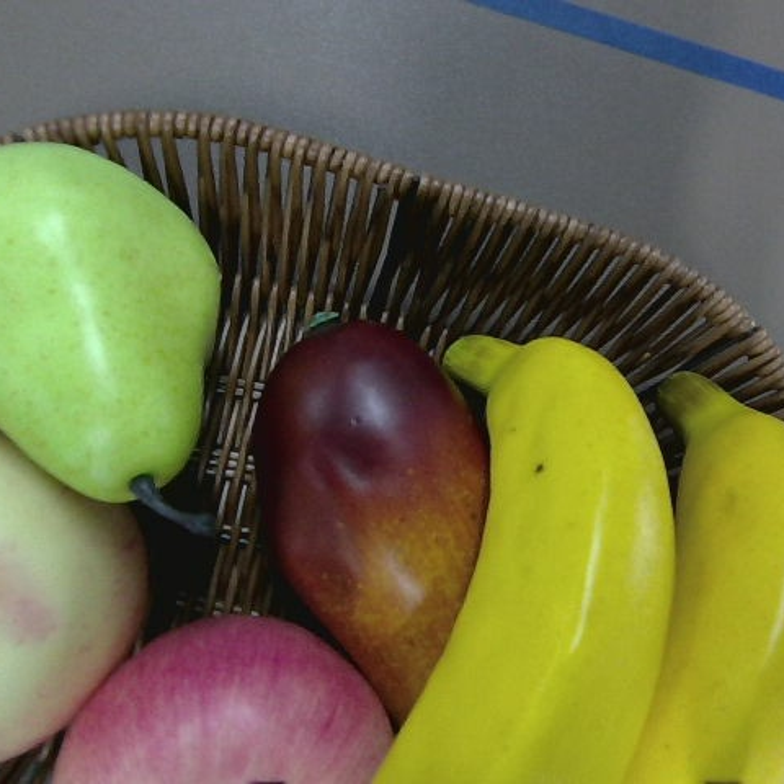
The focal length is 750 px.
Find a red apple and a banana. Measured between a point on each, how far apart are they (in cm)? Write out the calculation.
Red apple: pixel (231, 698), depth ~ 16.8 cm
Banana: pixel (539, 690), depth ~ 14.1 cm
Gap across the image ~ 6.6 cm
Depth gap = 16.8 - 14.1 = 2.7 cm
Straight-line distance = sqrt(gap across the image**2 + depth gap**2) = sqrt(6.6**2 + 2.7**2) = 7.1 cm
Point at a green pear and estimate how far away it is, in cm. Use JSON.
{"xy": [62, 286], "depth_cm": 16.0}
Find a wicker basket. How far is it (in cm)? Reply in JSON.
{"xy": [314, 224], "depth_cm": 21.6}
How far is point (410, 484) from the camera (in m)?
0.179
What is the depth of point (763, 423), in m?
0.185
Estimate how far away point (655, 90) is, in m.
0.260
